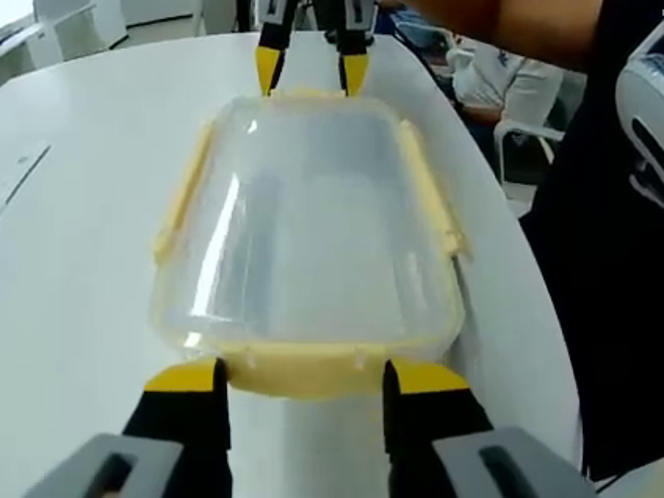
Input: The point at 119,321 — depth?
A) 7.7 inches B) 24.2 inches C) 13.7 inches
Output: A) 7.7 inches
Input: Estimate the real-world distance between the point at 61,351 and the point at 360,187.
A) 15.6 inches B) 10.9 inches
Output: B) 10.9 inches
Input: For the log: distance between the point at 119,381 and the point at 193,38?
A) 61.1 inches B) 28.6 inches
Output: B) 28.6 inches
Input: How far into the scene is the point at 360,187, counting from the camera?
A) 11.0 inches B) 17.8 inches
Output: A) 11.0 inches
